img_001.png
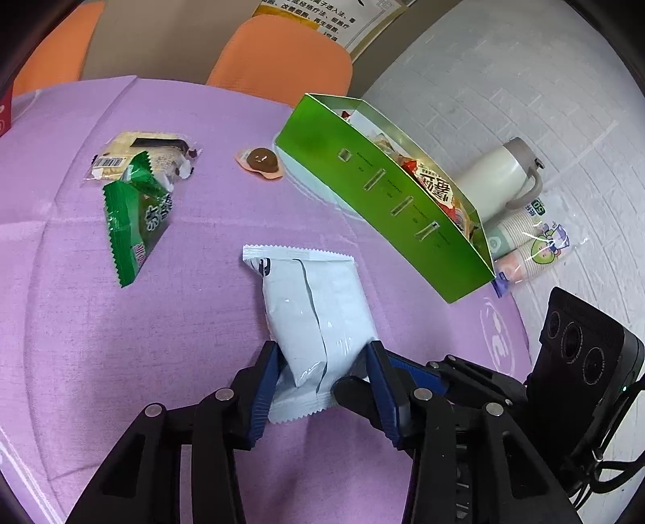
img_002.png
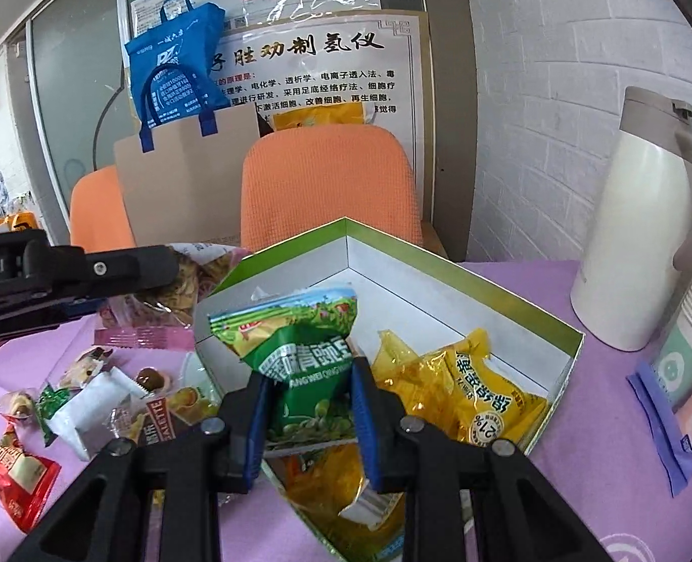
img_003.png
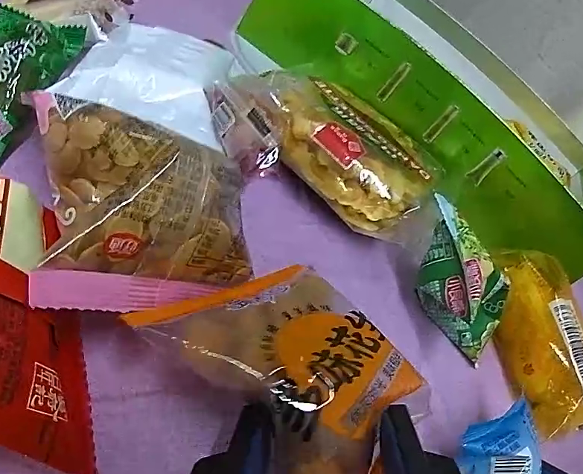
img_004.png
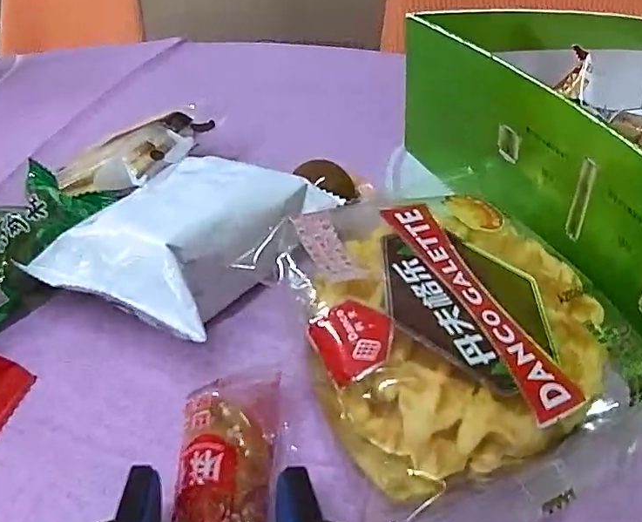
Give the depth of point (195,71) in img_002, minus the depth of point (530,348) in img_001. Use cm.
15.8
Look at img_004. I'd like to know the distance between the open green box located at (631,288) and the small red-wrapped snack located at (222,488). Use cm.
13.1
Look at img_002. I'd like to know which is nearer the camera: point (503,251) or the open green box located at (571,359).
open green box located at (571,359)
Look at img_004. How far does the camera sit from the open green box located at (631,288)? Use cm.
14.5
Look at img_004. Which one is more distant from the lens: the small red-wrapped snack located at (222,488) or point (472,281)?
point (472,281)
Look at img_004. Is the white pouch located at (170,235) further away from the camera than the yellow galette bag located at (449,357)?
yes
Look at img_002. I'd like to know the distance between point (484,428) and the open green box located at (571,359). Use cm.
9.3
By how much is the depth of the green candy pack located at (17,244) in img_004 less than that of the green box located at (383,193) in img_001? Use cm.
5.7
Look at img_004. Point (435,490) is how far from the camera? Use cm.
11.6
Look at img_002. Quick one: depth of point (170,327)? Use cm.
12.1
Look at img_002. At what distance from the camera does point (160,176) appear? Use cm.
65.1
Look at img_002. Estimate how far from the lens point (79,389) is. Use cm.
19.8
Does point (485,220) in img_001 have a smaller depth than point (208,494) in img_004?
no
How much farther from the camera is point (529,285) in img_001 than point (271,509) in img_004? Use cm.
32.1
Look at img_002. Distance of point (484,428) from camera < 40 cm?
yes
